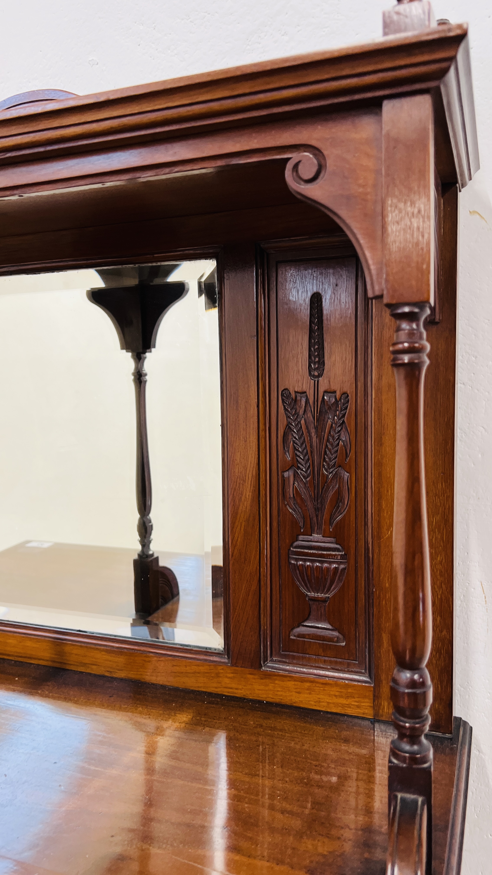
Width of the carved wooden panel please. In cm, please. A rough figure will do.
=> 10
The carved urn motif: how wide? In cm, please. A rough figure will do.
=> 6
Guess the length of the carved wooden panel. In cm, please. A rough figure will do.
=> 39
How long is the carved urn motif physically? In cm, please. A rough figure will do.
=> 32
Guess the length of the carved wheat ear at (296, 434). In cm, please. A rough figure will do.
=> 9
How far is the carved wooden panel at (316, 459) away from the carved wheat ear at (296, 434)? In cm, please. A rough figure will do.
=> 3
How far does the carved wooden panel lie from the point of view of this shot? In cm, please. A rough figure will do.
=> 75
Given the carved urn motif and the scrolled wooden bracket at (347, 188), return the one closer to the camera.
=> scrolled wooden bracket
